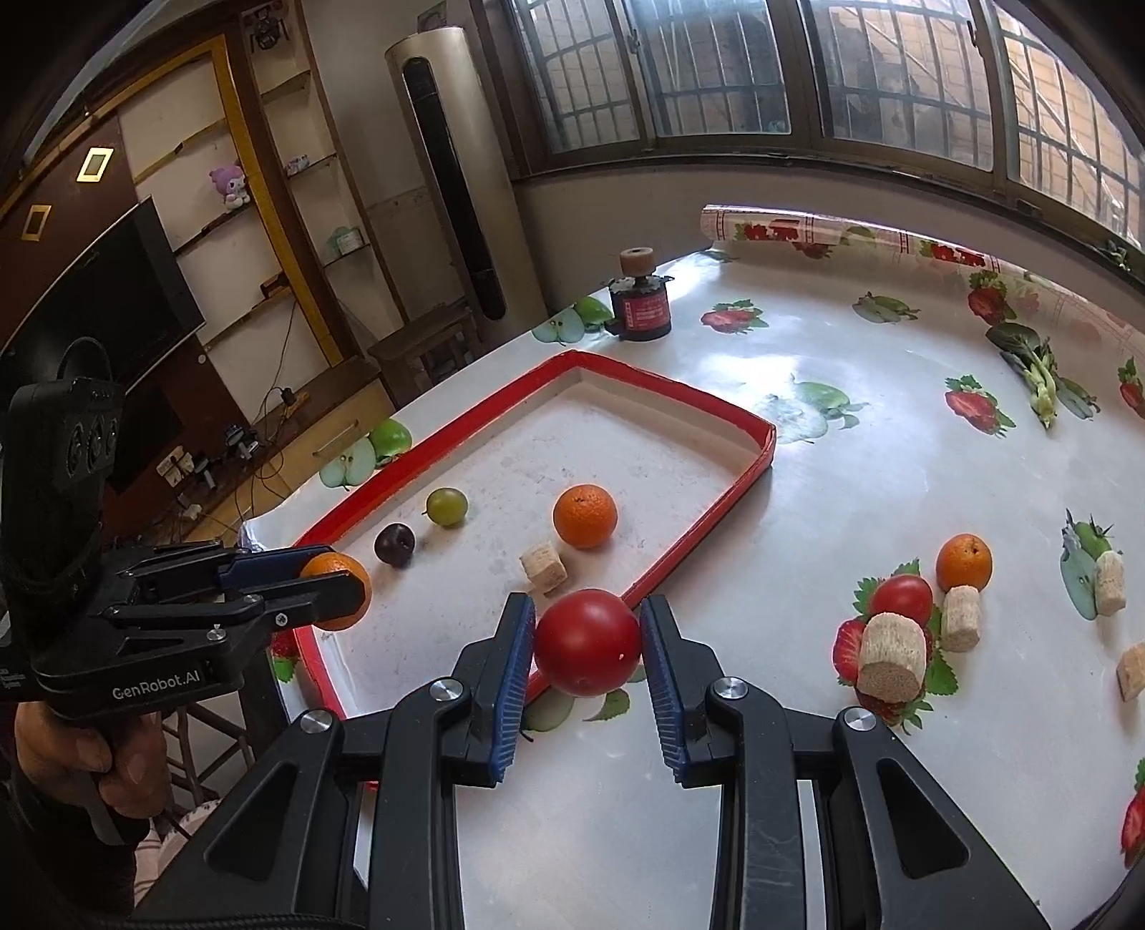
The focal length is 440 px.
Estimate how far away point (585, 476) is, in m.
0.299
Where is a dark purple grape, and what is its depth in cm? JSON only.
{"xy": [395, 544], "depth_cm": 26.5}
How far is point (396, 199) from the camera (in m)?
1.654
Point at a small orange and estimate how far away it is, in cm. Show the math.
Position in the image: (586, 508)
Endpoints: (554, 526), (615, 506)
Span in the image = sqrt((615 - 554)^2 + (526 - 506)^2) = 64 px
Real span ≈ 3.6 cm
Distance = focal length * real span / span in the image = 440 * 3.6 / 64 = 24.8 cm
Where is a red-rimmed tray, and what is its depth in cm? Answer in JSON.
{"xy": [678, 453], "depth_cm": 29.7}
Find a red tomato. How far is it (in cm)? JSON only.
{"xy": [586, 647], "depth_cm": 11.0}
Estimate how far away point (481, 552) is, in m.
0.272
